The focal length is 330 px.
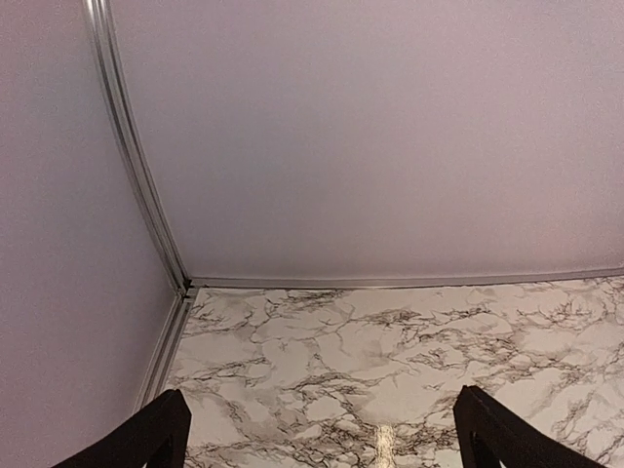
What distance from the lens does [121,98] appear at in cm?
43.7

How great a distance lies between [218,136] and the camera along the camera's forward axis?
493 millimetres

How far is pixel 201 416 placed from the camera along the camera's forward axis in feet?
1.427

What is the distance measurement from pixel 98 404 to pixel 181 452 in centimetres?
44.9

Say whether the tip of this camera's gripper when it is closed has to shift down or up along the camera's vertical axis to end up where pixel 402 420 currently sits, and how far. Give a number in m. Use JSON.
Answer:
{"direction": "down", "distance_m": 0.209}

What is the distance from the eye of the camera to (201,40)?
15.54 inches

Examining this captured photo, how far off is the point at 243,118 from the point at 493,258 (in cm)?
55.2

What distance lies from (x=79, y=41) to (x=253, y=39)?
0.273 meters

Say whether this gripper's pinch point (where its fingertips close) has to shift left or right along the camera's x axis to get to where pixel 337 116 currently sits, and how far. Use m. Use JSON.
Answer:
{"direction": "right", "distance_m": 0.028}

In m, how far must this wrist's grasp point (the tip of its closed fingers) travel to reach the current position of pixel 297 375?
0.432

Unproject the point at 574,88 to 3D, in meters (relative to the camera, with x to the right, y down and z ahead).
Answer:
(0.423, -0.252, 0.388)

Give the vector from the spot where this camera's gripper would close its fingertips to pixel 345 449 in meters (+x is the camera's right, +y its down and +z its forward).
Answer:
(0.037, 0.237, 0.301)

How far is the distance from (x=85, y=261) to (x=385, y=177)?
489 mm

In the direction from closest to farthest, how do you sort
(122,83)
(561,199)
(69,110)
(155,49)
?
(69,110)
(155,49)
(122,83)
(561,199)

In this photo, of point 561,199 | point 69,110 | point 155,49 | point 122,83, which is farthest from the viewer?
point 561,199

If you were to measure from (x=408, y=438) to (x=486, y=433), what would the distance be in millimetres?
408

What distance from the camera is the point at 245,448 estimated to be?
39.8cm

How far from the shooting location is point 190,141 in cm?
49.9

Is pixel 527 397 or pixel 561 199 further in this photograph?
pixel 561 199

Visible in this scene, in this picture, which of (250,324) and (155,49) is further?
(250,324)

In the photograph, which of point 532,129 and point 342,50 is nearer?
point 342,50

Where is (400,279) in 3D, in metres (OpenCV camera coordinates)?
(0.165, 0.077, 0.646)

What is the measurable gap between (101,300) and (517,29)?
2.463 feet

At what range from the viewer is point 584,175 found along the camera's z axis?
0.483 meters

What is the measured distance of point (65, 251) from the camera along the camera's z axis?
36.1 centimetres

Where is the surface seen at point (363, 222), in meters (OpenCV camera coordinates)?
(0.081, -0.033, 0.583)

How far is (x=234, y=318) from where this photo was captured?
0.587 metres
